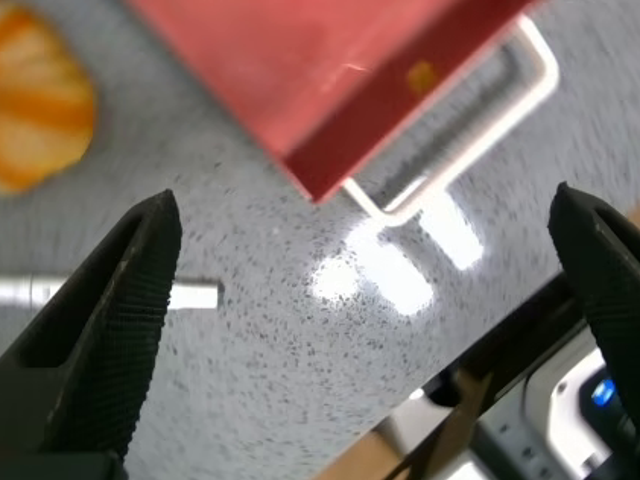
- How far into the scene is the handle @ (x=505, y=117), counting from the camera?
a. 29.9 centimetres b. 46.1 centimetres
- a
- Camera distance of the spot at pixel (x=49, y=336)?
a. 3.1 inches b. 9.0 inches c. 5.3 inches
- a
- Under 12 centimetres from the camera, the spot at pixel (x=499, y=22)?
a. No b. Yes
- a
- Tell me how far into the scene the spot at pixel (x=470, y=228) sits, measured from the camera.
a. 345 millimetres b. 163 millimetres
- a
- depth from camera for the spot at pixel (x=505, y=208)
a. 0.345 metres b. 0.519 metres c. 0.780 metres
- a
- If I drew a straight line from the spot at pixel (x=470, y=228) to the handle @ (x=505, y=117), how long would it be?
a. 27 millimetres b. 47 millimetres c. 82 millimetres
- c
